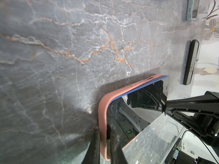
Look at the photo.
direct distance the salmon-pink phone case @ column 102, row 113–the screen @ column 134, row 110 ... 0.048 metres
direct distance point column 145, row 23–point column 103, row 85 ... 0.100 metres
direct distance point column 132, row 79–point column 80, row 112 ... 0.078 metres
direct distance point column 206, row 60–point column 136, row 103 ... 0.693 metres
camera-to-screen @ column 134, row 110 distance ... 0.116 metres
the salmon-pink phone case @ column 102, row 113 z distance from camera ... 0.087 metres
